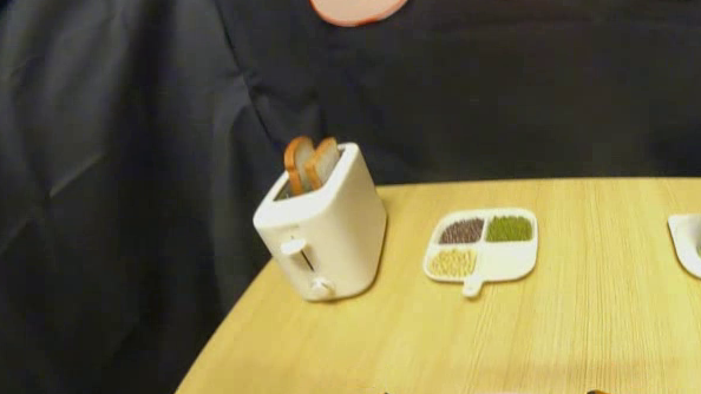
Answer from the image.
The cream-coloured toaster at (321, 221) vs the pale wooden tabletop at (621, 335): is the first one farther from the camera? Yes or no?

yes

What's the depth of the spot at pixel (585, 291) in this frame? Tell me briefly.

It's about 15.0 inches away.

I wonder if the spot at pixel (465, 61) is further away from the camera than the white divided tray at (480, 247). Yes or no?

yes

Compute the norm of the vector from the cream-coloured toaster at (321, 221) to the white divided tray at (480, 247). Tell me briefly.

approx 9.0 inches

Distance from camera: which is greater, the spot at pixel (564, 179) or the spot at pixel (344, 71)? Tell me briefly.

The farther one is the spot at pixel (344, 71).

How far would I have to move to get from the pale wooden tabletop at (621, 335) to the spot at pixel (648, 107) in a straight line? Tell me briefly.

About 19.0 inches, straight-line.

